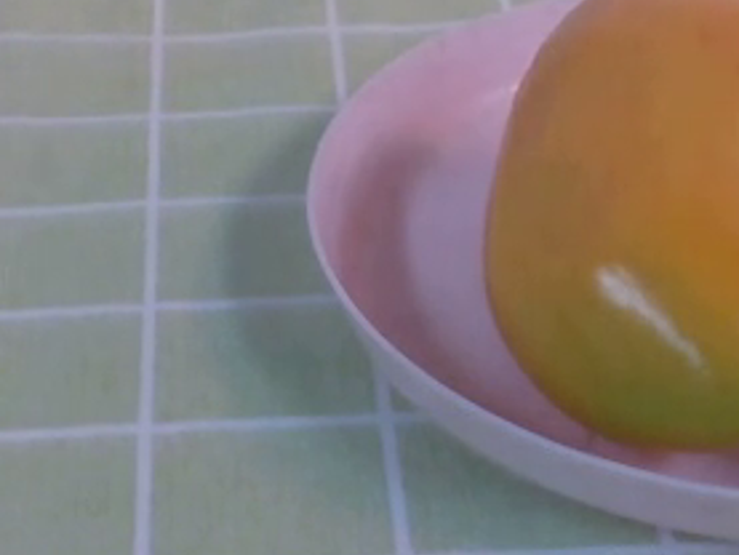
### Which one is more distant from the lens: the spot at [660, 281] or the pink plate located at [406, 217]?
The pink plate located at [406, 217].

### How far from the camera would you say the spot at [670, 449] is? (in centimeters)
28 cm.

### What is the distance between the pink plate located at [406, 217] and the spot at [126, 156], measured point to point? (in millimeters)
75 mm.

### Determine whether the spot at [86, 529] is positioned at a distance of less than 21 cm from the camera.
No.

